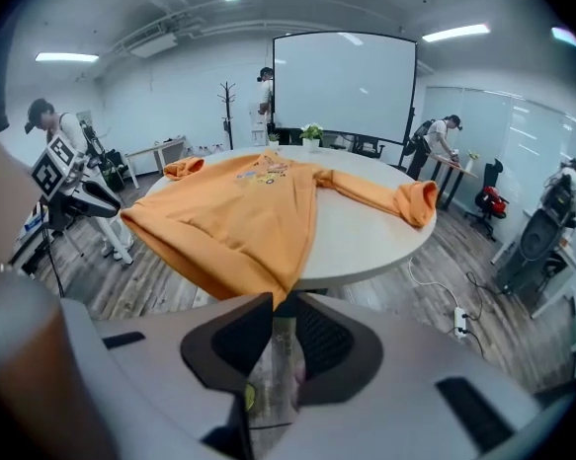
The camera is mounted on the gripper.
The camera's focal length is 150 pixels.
Compared to the spot at pixel (404, 204), how much farther from the lens is the spot at pixel (351, 145)? Round it.
about 239 centimeters

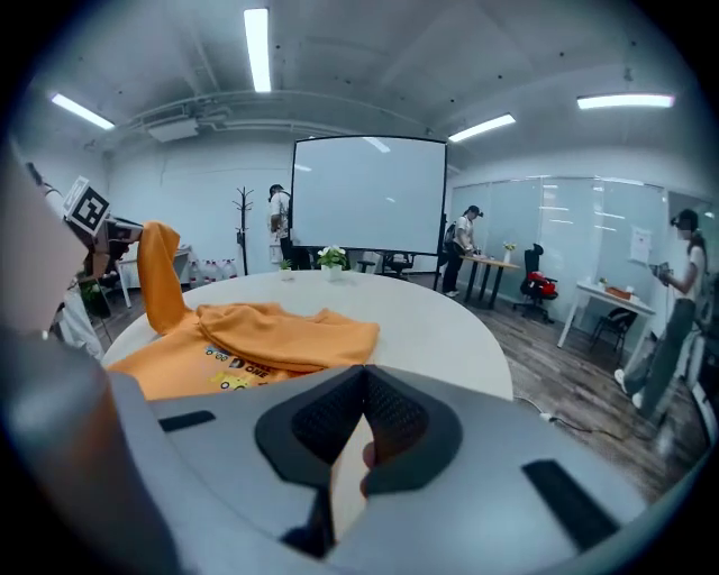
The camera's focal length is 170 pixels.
Compared to the spot at pixel (242, 217), how much farther from the lens is the spot at pixel (452, 147)? Round it.
about 88 centimeters

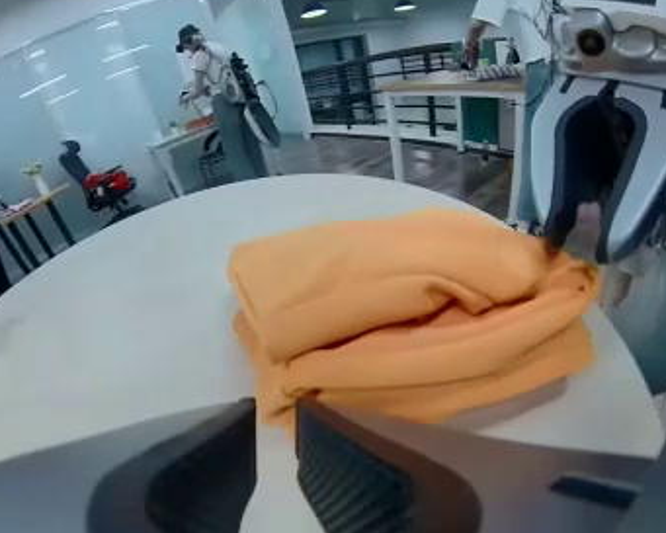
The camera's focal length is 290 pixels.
Compared to the spot at pixel (122, 243), how much farther from the lens is the spot at pixel (180, 81)? Round it.
about 234 centimeters

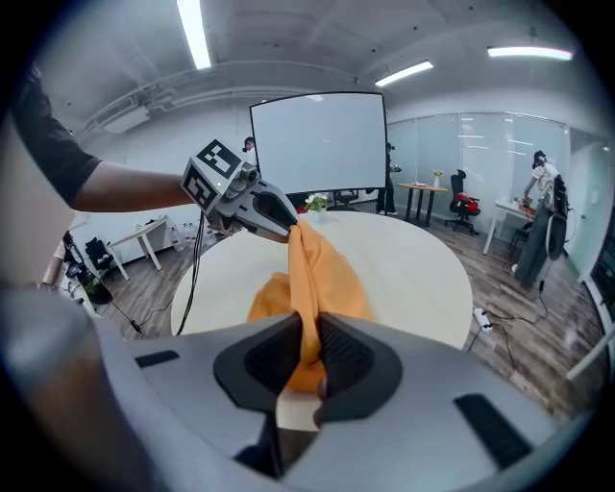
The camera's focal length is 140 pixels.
Compared to the spot at pixel (193, 300), how much farther from the lens is the spot at pixel (406, 238)? Round it.
about 19 centimeters

